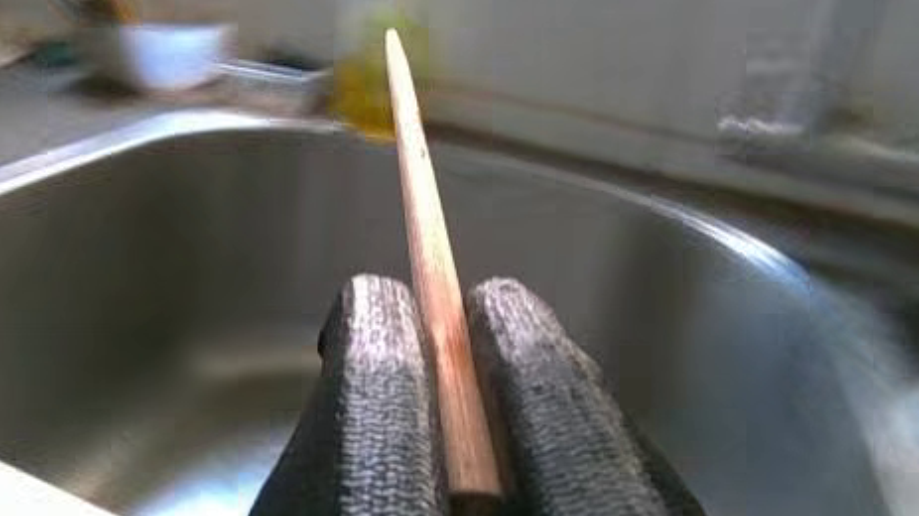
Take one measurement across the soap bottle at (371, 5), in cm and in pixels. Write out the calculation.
Physical span ≈ 6.8 cm
Opposite edges: (339, 3), (426, 11)
Span in pixels = √((426 - 339)² + (11 - 3)²) = 87 px
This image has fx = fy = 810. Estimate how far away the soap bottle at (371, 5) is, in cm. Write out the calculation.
Distance from the camera = focal length × physical span / span in pixels = 810 × 6.8 / 87 = 63.3 cm
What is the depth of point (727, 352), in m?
0.486
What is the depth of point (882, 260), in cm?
50.6
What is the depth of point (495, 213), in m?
0.602
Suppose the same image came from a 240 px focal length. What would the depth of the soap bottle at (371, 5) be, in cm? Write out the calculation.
Distance from the camera = focal length × physical span / span in pixels = 240 × 6.8 / 87 = 18.8 cm
